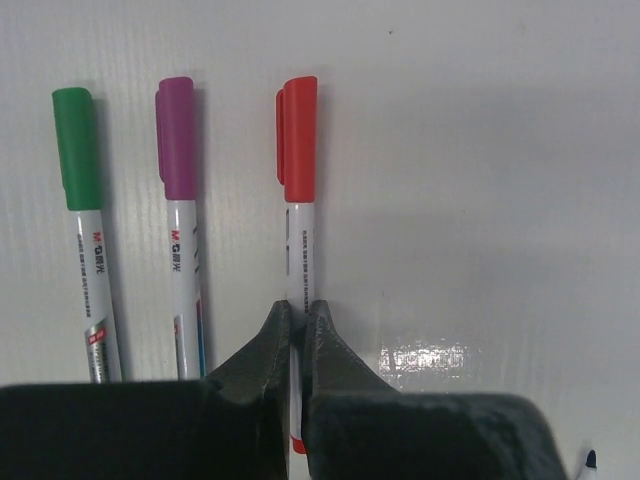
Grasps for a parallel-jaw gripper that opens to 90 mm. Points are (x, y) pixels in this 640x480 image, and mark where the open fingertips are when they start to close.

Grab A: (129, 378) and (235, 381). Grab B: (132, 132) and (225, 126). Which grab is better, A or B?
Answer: B

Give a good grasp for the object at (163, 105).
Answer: [[144, 234], [228, 234]]

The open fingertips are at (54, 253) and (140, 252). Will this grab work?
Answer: Yes

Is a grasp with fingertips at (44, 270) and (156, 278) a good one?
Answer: Yes

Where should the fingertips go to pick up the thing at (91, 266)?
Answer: [[36, 218], [144, 216]]

